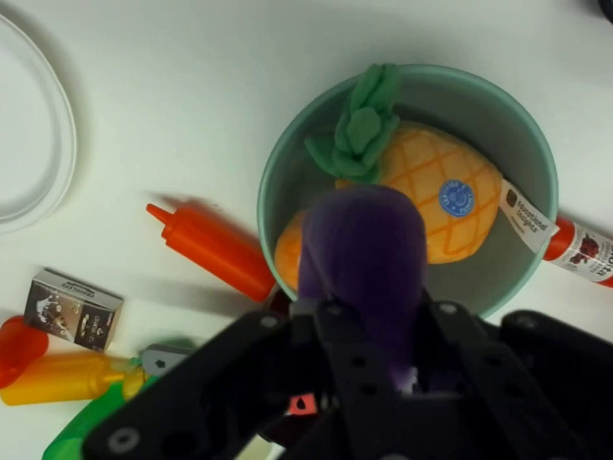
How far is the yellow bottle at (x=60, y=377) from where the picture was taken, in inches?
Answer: The yellow bottle at (x=60, y=377) sits about 15.6 in away.
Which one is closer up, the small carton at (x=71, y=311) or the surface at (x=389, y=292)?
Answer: The surface at (x=389, y=292) is in front.
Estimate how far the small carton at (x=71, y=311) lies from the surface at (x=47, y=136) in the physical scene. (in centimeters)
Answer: Close to 14.6 cm.
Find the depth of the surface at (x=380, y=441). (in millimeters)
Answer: Roughly 75 mm from the viewpoint.
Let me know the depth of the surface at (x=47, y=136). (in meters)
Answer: Estimated at 0.348 m.
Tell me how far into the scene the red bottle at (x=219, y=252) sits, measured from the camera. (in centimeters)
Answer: Looks like 34.9 cm.
